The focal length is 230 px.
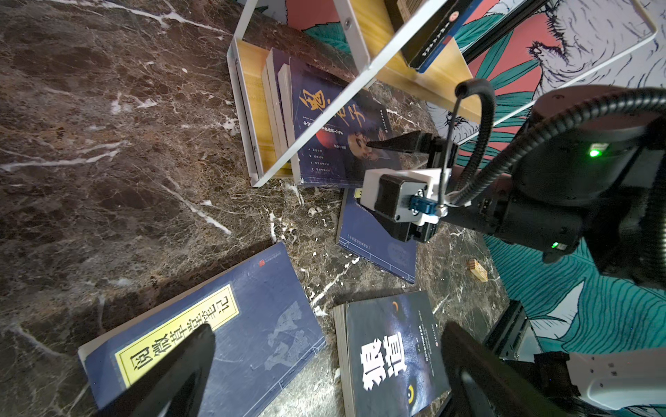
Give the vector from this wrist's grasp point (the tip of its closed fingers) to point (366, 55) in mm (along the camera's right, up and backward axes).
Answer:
(28, 144, -65)

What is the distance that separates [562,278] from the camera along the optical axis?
2.128 ft

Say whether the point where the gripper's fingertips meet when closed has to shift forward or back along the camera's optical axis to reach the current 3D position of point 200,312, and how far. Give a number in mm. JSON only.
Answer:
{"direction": "forward", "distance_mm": 121}

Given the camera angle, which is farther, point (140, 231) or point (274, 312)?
point (274, 312)

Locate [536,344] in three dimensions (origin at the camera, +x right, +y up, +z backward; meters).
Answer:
(0.615, -0.390, -0.682)

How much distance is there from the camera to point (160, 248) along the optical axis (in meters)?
0.228

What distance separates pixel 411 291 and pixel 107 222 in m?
0.441

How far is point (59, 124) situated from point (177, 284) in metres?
0.173

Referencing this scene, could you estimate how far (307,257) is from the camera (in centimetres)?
32.4

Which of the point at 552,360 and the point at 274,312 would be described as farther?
the point at 552,360

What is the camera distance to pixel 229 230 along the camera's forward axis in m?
0.273

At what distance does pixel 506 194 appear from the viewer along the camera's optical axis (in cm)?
20.7

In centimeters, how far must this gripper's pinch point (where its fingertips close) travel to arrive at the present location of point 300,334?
20.6

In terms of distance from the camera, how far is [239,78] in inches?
12.55

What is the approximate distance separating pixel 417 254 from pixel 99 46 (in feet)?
1.831

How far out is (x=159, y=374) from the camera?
0.067 meters

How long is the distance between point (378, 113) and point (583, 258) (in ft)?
2.247

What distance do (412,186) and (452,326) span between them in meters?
0.111

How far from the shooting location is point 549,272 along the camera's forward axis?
66.6 cm

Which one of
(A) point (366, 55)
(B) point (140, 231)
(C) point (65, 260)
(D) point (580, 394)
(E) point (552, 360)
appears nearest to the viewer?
(A) point (366, 55)

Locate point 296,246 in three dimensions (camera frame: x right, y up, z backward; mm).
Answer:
(-40, -57, -319)

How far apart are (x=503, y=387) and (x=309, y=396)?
0.873ft

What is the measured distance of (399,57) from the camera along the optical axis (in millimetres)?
196

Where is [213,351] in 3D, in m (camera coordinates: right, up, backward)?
(-0.046, -0.057, -0.095)

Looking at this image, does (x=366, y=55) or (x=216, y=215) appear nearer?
(x=366, y=55)

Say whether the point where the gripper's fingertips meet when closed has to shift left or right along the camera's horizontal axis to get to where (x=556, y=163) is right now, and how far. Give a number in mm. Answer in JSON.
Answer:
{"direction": "right", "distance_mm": 156}

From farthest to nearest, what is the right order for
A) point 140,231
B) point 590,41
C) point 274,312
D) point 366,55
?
1. point 590,41
2. point 274,312
3. point 140,231
4. point 366,55
